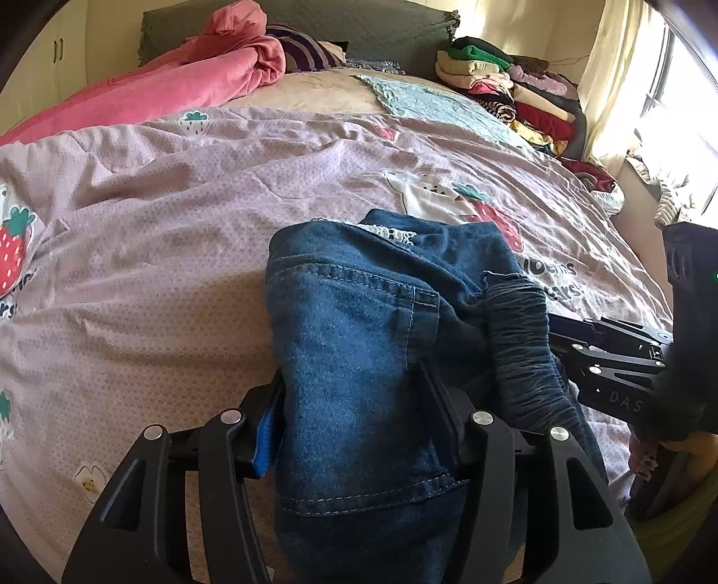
the blue denim pants seen at x=359, y=342 distance from lens: 4.3 inches
Euclidean distance the surface at x=374, y=276 to the surface at x=394, y=319: 0.9 inches
Euclidean distance the pink bedspread seen at x=157, y=252 to the surface at x=482, y=384: 8.8 inches
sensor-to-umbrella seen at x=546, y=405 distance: no umbrella in view
